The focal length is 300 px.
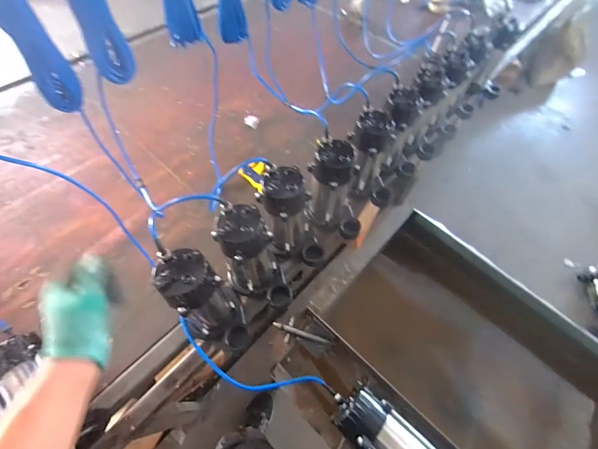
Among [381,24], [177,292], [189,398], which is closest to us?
[177,292]

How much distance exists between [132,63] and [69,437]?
579 millimetres

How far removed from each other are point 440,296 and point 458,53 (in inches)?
27.32

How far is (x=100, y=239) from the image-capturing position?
0.73 metres

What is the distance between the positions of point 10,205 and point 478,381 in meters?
1.30

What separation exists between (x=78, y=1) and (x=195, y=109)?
1.760 feet

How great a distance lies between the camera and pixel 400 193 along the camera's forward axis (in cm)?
165.3

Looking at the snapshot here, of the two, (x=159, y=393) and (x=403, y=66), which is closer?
(x=159, y=393)

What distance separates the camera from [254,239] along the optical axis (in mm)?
537

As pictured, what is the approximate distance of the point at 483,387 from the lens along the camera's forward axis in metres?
0.77

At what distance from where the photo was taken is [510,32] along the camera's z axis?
942mm

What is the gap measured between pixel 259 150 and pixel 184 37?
0.38 metres

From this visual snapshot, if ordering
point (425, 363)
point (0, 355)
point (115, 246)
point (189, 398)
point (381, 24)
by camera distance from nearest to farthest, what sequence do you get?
point (0, 355) < point (115, 246) < point (425, 363) < point (189, 398) < point (381, 24)

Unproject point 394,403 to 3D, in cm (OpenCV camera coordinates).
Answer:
(19.2, 35.7, 59.7)

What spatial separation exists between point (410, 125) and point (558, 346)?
2.171 ft

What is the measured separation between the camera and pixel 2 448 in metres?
0.28

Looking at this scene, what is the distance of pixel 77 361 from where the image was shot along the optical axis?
0.34 meters

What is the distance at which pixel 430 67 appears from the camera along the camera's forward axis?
78.8 cm

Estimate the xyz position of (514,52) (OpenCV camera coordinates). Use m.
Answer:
(0.940, -0.751, 1.302)

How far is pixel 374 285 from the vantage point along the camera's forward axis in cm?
103.3

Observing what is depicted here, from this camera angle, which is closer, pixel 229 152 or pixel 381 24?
pixel 229 152

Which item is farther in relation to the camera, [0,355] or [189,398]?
[189,398]

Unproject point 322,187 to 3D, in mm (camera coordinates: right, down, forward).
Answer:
(57, -90, 731)
